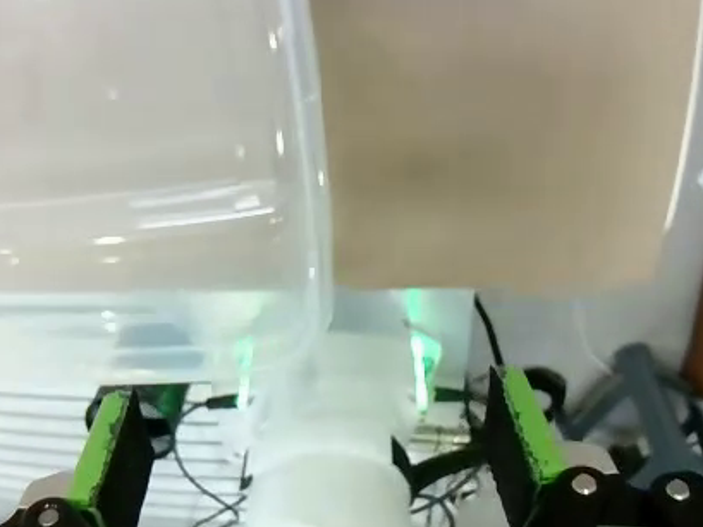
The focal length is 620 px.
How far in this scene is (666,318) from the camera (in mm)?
1459

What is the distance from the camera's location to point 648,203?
0.325 meters

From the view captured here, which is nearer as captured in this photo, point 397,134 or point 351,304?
point 397,134

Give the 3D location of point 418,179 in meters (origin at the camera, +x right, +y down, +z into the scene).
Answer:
(0.035, -0.043, 0.317)

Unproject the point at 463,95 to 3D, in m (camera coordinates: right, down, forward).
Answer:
(0.055, -0.081, 0.293)

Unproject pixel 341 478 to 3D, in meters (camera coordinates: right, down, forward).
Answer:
(-0.005, 0.135, 0.375)

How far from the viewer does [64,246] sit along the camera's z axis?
13.29 inches

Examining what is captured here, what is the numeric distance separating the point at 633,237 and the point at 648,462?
3.936 feet

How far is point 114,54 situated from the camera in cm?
27.8

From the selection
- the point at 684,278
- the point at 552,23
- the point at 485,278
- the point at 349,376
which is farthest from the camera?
the point at 684,278

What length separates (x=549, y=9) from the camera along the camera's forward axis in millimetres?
269

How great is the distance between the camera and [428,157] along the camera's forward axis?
31.1 cm

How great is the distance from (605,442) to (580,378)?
0.221m

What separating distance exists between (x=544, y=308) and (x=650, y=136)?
1187mm

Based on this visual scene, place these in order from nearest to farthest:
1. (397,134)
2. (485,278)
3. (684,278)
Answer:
(397,134) → (485,278) → (684,278)

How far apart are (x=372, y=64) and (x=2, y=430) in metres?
0.617

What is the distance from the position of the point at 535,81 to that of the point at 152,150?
19.7 cm

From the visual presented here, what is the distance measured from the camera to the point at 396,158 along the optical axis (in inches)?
12.24

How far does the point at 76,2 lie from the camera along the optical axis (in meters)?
0.262

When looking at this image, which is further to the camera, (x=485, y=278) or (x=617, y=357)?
(x=617, y=357)

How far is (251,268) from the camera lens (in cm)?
34.6

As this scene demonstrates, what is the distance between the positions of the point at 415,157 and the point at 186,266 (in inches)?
5.60

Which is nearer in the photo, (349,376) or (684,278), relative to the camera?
(349,376)
